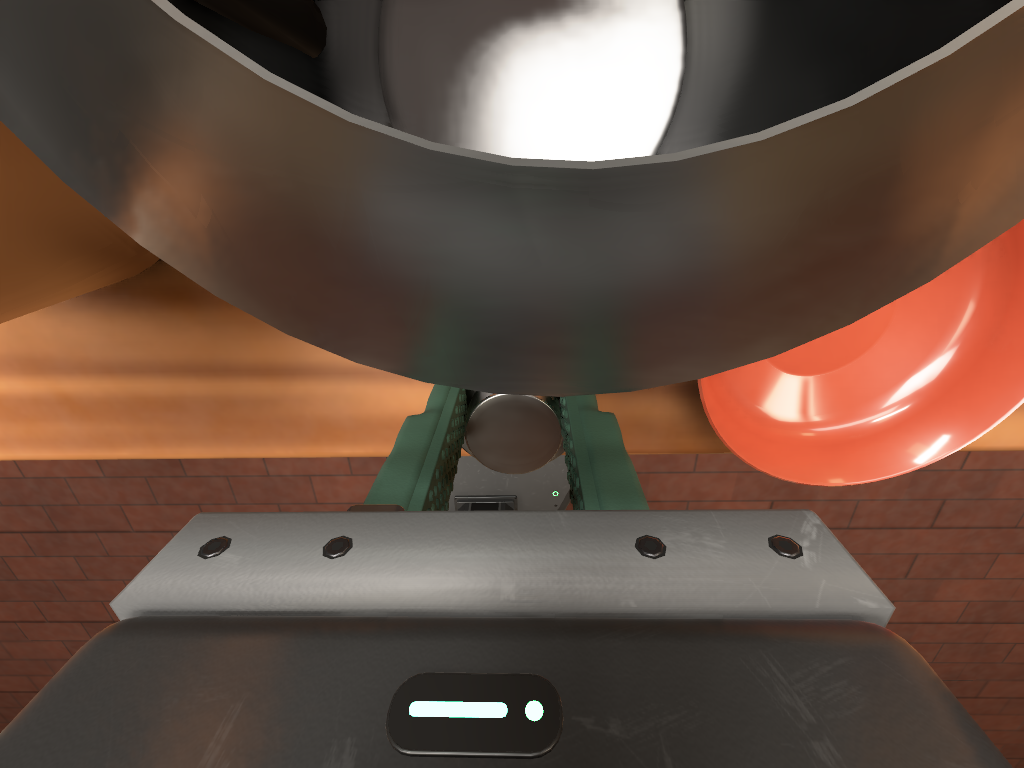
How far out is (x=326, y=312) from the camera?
0.180 ft

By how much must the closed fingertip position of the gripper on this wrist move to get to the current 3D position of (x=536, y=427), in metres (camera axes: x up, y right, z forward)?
(-0.010, 0.008, -0.010)

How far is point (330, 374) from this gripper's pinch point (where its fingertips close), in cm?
18.3

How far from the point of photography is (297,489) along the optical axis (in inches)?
61.07

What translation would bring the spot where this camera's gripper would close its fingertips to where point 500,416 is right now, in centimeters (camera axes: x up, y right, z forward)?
(-0.6, -0.5, -1.1)

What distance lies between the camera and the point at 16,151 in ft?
0.46

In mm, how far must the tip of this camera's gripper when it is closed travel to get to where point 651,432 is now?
181

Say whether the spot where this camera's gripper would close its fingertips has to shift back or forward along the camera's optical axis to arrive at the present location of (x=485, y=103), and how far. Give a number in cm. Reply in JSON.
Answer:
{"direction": "forward", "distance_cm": 5.7}

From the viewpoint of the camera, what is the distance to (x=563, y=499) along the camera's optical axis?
123.1 cm

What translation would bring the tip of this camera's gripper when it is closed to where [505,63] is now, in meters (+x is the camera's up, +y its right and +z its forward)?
(0.165, -0.004, 0.049)

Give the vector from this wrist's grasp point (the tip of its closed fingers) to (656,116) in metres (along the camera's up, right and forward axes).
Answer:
(0.144, 0.074, 0.058)

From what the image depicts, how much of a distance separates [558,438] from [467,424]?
0.110 ft

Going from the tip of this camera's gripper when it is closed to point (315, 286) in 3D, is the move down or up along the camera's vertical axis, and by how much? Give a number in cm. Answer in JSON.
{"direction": "up", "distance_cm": 1.7}

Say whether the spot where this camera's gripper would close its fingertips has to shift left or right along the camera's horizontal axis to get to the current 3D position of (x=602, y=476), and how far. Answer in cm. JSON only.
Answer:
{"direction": "right", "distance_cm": 2.1}

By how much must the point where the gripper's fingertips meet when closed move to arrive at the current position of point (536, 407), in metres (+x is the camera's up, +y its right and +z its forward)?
(-0.003, 0.008, -0.013)

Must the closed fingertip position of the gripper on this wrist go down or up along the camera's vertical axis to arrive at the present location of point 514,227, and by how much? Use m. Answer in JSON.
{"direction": "up", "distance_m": 0.020}

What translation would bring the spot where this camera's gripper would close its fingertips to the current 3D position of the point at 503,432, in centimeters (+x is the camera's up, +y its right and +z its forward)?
(-1.2, -0.4, -0.8)

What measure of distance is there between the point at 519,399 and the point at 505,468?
3.0cm

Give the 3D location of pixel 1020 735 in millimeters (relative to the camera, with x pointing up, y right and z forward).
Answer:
(-1735, 2509, 2114)

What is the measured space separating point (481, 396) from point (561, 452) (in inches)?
1.84
